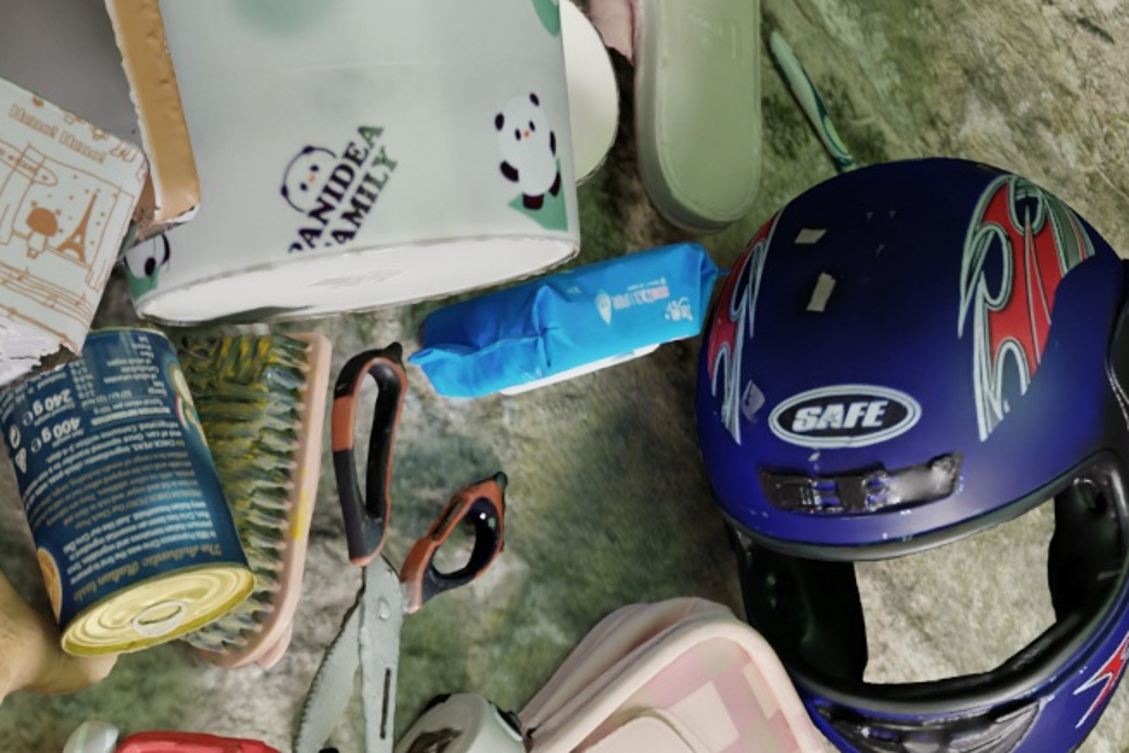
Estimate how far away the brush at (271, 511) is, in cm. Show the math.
Opposite edges: (252, 331), (252, 665)
True span across the view ≈ 14.5 cm
Span in the image = 665 - 331 = 334 px
Focal length ≈ 1580 px
Distance from the camera = focal length × true span / span in the image = 1580 × 14.5 / 334 = 68.6 cm
